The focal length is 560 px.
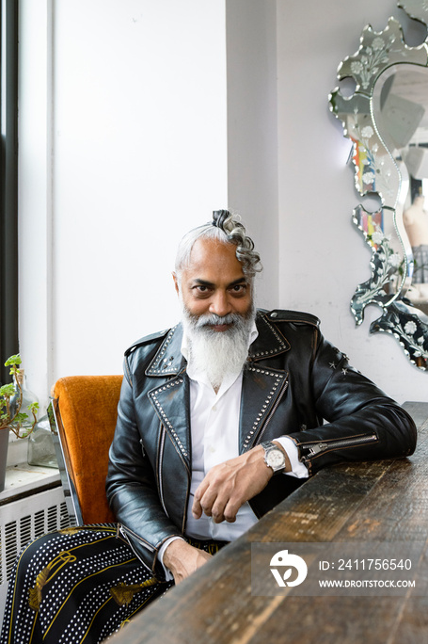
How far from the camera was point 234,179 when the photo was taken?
7.31ft

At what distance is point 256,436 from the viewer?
1.60 m

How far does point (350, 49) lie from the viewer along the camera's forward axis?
2.60 metres

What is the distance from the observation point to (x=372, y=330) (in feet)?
8.22

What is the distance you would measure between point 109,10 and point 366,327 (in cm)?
178

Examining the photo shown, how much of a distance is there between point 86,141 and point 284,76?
40.1 inches

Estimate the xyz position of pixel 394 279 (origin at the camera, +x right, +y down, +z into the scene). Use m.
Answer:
(0.79, -0.19, 2.45)

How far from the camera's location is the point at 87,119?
249cm

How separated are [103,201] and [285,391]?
1.28 m

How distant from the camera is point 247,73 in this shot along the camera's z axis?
7.83 ft

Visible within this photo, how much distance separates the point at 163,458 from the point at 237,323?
1.50 ft

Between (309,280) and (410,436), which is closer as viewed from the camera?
(410,436)

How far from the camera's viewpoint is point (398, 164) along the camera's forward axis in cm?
245

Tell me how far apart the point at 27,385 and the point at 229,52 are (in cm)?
166

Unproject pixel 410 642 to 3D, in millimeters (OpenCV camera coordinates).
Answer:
(207, 337, 592)

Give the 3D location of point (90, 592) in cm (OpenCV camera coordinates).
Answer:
(-29, 63, 131)

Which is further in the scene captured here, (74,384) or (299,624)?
(74,384)

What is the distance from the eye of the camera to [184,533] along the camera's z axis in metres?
1.58

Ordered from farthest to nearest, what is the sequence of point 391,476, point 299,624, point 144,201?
point 144,201 > point 391,476 > point 299,624

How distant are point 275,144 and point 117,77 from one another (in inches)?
31.2

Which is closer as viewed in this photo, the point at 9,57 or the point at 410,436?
the point at 410,436

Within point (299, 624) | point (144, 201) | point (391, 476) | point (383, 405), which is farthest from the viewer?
point (144, 201)

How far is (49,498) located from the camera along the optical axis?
2.05 metres
